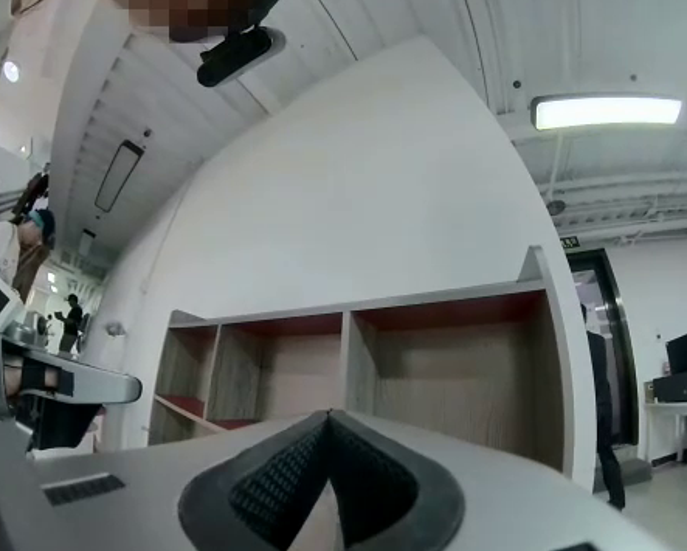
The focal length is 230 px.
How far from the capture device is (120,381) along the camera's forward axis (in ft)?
0.45

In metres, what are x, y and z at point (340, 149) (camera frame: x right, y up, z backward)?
(-0.008, 0.440, -0.778)

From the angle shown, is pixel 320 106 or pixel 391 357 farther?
pixel 320 106

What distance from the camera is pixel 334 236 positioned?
60.5cm

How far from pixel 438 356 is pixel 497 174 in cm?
41.6

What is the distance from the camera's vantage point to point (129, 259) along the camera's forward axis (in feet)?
6.73

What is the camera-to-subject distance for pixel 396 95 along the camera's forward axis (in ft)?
2.59

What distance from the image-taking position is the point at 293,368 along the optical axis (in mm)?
483

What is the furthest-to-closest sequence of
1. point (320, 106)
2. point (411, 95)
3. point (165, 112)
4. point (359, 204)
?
point (165, 112) → point (320, 106) → point (411, 95) → point (359, 204)

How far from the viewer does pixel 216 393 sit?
411 mm

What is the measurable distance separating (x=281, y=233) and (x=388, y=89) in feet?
2.47

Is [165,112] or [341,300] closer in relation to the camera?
[341,300]

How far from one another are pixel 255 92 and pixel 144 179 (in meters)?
1.62

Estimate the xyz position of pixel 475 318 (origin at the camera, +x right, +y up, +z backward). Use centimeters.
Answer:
(19.9, -6.3, -32.6)

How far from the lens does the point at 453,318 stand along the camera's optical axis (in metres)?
0.33

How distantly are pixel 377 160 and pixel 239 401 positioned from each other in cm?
73.2

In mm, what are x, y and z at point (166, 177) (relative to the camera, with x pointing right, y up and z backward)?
(-1760, 1026, -1944)

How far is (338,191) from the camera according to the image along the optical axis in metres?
0.68

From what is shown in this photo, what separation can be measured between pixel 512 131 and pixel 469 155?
1.45 m

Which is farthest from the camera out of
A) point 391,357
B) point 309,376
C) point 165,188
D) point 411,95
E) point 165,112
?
point 165,188

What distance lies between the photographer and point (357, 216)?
596 millimetres

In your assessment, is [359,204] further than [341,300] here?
Yes

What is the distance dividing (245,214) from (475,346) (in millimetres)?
909
